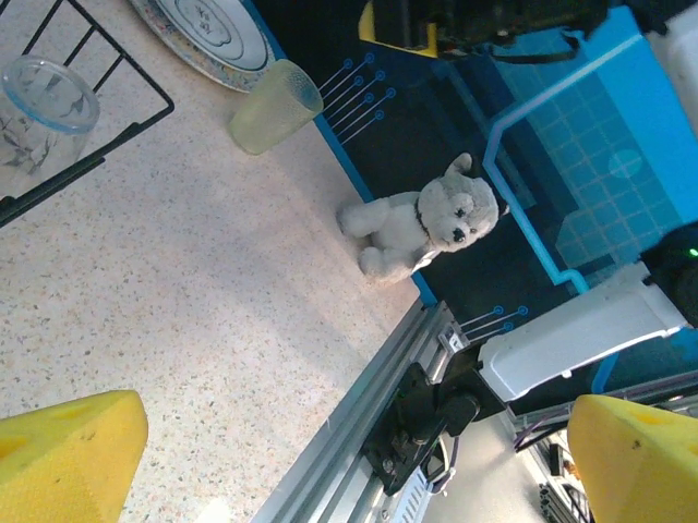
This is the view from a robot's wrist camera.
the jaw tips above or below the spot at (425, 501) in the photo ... above
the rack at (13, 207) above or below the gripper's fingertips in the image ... above
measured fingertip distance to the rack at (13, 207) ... 0.218 m
